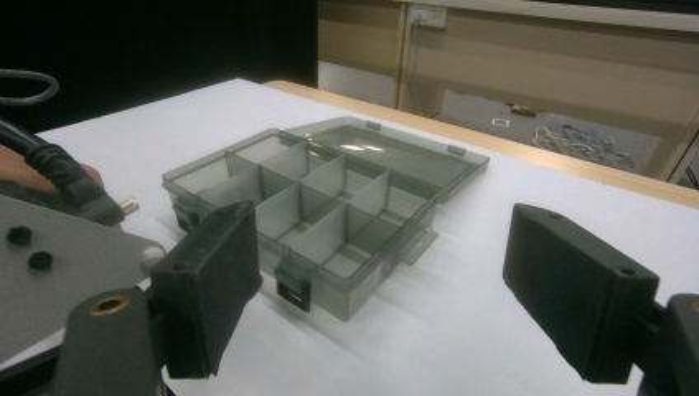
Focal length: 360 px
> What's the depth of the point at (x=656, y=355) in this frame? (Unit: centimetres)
6.1cm
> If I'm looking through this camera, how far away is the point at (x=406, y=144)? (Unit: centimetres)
44.0cm
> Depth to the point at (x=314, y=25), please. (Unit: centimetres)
139.2cm
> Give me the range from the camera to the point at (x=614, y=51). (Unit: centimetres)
130.1cm
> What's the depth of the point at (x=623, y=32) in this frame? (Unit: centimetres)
125.6cm
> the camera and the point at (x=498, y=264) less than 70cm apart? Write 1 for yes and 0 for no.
1
